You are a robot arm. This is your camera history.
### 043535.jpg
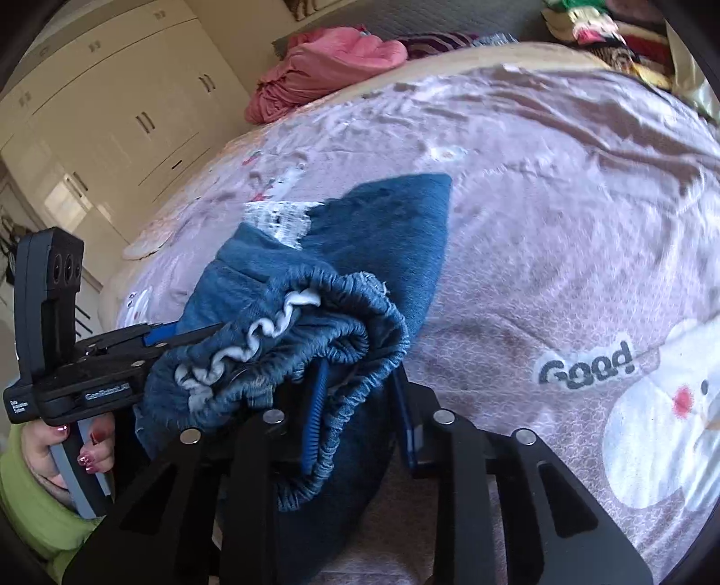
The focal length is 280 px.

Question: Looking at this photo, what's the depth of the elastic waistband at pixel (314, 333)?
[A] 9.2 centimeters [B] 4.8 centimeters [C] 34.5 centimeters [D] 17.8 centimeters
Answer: A

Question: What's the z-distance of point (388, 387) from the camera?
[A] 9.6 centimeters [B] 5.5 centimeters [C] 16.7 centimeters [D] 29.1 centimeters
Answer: A

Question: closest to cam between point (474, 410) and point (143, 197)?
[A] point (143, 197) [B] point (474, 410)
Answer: B

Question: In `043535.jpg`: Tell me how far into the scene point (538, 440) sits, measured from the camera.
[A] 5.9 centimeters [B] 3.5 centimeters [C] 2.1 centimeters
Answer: A

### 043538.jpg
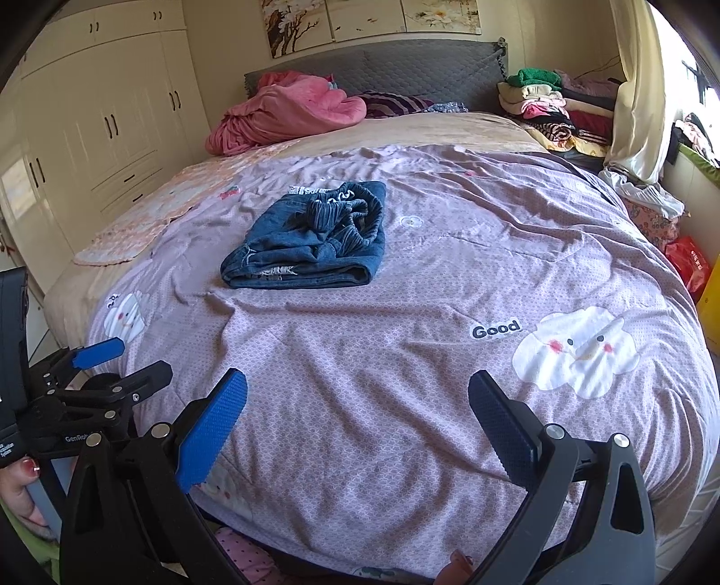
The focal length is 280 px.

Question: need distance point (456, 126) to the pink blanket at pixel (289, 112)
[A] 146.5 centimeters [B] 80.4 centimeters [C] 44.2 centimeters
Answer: B

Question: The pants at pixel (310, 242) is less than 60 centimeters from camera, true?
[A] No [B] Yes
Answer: B

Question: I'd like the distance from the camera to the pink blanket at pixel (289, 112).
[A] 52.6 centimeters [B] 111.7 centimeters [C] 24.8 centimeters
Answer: B

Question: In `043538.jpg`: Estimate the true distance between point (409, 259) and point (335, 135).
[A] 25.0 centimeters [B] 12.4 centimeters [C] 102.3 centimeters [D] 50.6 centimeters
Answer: C

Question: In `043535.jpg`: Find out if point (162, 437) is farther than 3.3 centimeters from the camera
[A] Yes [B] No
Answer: A

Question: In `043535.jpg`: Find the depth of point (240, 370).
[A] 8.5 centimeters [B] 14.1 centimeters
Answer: A

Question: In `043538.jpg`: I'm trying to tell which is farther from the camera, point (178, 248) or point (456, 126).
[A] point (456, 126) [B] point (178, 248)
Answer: A

